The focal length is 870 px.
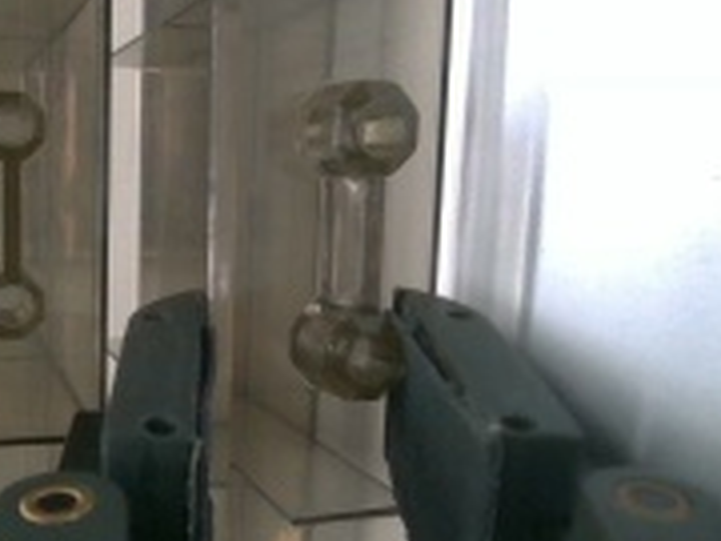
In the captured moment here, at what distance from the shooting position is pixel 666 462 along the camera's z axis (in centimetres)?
8.8

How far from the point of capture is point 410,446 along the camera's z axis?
0.284 feet

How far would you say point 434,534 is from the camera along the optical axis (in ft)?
0.26

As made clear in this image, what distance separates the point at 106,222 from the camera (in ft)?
0.41

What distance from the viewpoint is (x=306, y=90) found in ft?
0.31

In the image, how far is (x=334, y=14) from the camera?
96 mm

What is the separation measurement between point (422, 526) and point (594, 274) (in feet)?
0.11

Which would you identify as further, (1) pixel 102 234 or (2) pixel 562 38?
(1) pixel 102 234

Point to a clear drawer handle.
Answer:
(342, 270)

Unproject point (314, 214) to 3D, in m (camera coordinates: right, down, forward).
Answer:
(-0.005, -0.006, 0.093)

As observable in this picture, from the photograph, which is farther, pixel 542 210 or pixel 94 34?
pixel 94 34

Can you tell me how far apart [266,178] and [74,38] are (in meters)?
0.05

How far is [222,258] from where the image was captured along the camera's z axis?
0.296 ft

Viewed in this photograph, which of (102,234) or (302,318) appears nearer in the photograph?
(302,318)

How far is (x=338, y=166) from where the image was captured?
3.51 inches

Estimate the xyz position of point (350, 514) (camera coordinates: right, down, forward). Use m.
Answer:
(-0.001, 0.027, 0.096)

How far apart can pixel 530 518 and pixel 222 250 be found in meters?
0.04

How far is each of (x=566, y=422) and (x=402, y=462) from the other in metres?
0.02
